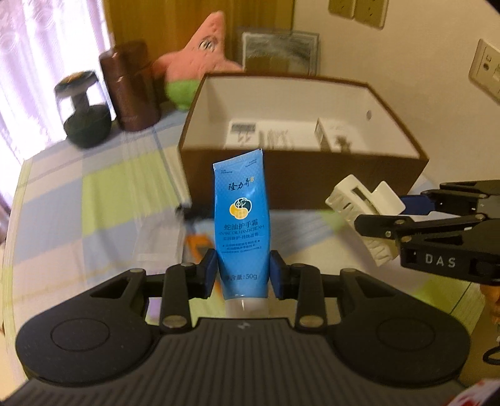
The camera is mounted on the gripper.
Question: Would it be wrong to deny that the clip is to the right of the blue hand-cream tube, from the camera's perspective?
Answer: Yes

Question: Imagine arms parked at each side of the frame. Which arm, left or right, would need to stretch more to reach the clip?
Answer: Left

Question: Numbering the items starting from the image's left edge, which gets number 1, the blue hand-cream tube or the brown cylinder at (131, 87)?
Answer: The brown cylinder

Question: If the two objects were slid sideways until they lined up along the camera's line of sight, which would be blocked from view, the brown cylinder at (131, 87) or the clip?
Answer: The brown cylinder

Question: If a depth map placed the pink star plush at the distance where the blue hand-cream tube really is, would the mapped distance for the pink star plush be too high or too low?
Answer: Too low

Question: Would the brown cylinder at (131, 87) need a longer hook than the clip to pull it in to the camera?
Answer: Yes

